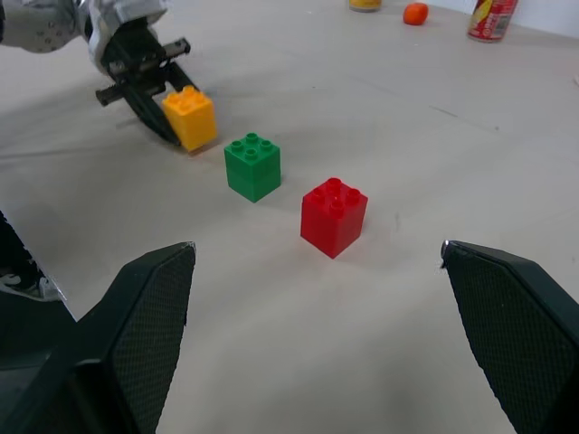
Checking: how far is the red cube at column 334, row 214 from my camera right now? Reply in plain English. Answer: It's roughly 21.2 centimetres from the lens.
Checking: how far is the spot at column 315, row 138 from my camera right now? Reply in plain English. Answer: It's roughly 33.2 centimetres from the lens.
Checking: how far is the spot at column 279, row 372 from my camera right now? Reply in plain English. Answer: It's roughly 17.4 centimetres from the lens.
Checking: how far is the spot at column 165, row 168 from my camera right now? Reply in plain English. Answer: It's roughly 30.0 centimetres from the lens.
Checking: how far is the spot at column 43, row 244 from my camera right now? Reply in plain English. Answer: It's roughly 24.1 centimetres from the lens.
Checking: how far is the spot at column 327, row 223 from my camera right now? Reply in plain English. Answer: It's roughly 21.7 centimetres from the lens.
Tell me the distance from the camera to the spot at column 286, row 261. Reply in plain English. Answer: 23.0 centimetres.
